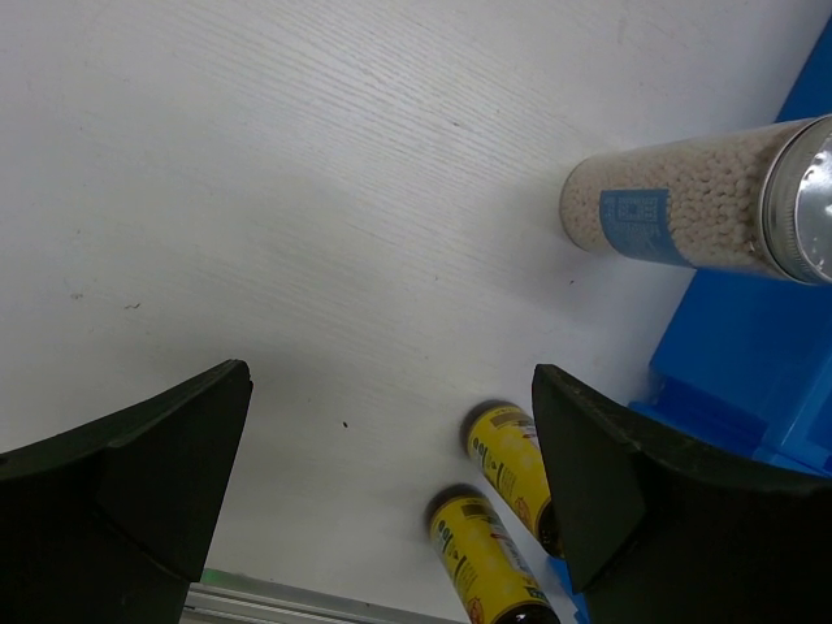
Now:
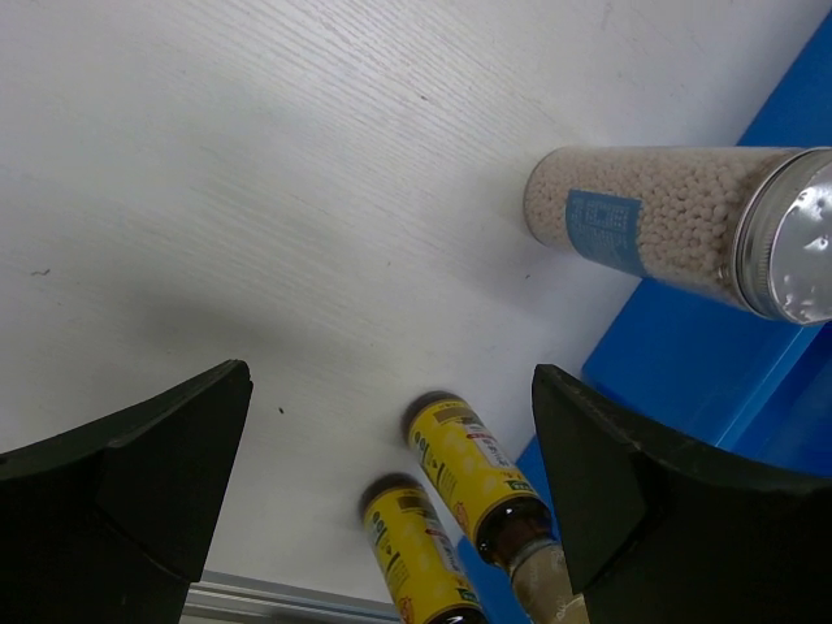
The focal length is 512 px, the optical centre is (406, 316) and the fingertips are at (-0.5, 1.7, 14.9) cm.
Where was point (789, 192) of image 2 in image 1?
[805, 156]
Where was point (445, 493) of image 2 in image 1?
[505, 491]
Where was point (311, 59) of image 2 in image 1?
[352, 101]
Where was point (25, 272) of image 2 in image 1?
[119, 306]
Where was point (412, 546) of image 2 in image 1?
[478, 549]
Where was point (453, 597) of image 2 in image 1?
[521, 594]
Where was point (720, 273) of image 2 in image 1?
[752, 246]
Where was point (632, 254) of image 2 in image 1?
[666, 241]
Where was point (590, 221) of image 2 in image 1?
[623, 217]
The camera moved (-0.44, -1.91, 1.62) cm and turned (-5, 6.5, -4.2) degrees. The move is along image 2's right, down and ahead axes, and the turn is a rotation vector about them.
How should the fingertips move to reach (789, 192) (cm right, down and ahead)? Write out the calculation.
In image 1: (805, 156)
Lens distortion: small
Corrected for the turn = (805, 156) rotated by (5, -6.5, 4.2) degrees = (739, 147)
Parallax in x = 739 - 789 = -50 px
Pixels from centre = 739 - 406 = 333 px
Depth = (focal length · move right - pixels from centre · move ahead) / parallax = (512 · (-0.44) - 333 · 1.62) / (-50) = (-225.28 - 539.46) / (-50) = -764.74 / (-50) = 15.3 cm
Right of the camera ≈ 11.6 cm
Down from the camera ≈ -3.8 cm
From the fingertips = (right, down, depth) - fingertips = (11.6, -3.8, 15.3) - (-0.5, 1.7, 14.9) = (12.1, -5.5, 0.4) cm
If I closed now, would that point be between the fingertips? no
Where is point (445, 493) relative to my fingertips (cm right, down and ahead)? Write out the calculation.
In image 1: (505, 491)
Lens distortion: small
Corrected for the turn = (505, 491) rotated by (5, -6.5, 4.2) degrees = (433, 445)
Parallax in y = 445 - 493 = -48 px
Pixels from centre = 445 - 316 = 129 px
Depth = (focal length · move down - pixels from centre · move ahead) / parallax = (512 · (-1.91) - 129 · 1.62) / (-48) = (-977.92 - 208.98) / (-48) = -1186.9 / (-48) = 24.7 cm
Right of the camera = (x - centre x) · depth / focal length = (445 - 406) · 24.7 / 512 = 1.9 cm
Down from the camera = (y - centre y) · depth / focal length = (493 - 316) · 24.7 / 512 = 8.5 cm
From the fingertips = (right, down, depth) - fingertips = (1.9, 8.5, 24.7) - (-0.5, 1.7, 14.9) = (2.4, 6.8, 9.8) cm
If I closed now, would that point be between the fingertips? no
